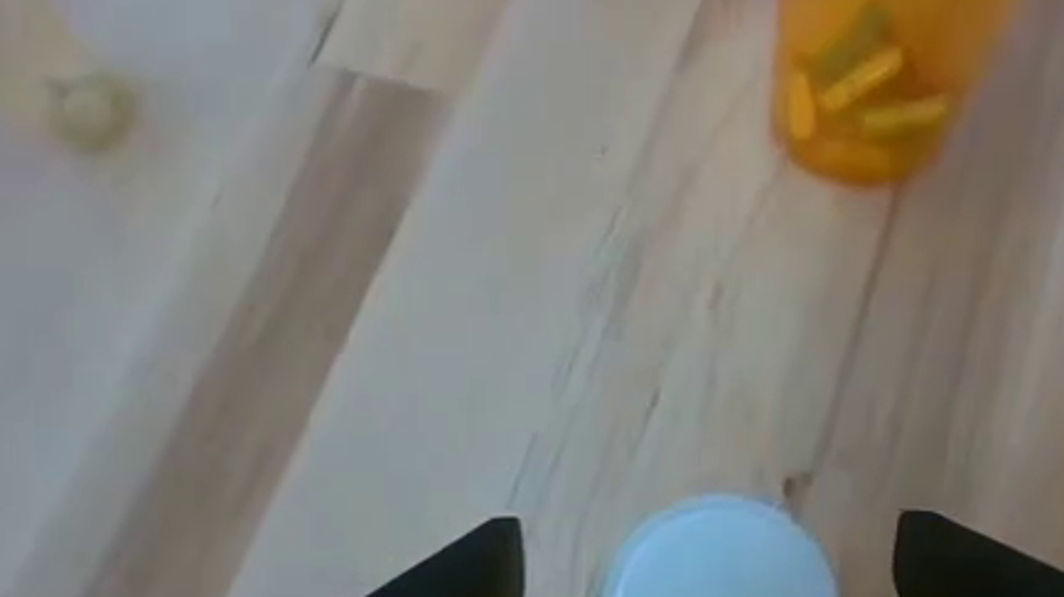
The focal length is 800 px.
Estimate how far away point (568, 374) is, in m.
0.163
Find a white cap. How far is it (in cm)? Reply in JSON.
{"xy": [718, 590], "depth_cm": 8.9}
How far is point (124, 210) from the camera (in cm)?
18.3
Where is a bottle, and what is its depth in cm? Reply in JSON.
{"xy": [888, 23], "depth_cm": 12.2}
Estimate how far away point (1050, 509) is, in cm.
14.8
